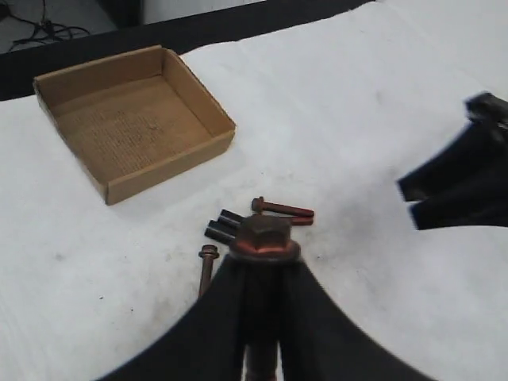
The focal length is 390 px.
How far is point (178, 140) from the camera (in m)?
0.462
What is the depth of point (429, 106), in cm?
64.9
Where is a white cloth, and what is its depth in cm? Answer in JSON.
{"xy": [346, 99], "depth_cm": 59.9}
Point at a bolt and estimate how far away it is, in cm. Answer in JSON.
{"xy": [258, 205], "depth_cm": 42.8}
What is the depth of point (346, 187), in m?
0.498
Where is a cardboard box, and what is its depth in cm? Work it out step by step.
Pixel: (132, 113)
Opposite edges: (68, 144), (199, 82)
Span in pixels = sqrt((199 - 68)**2 + (144 - 82)**2) = 145 px
Physical span ~ 16.3 cm
Depth = focal length * physical span / span in pixels = 390 * 16.3 / 145 = 43.8 cm
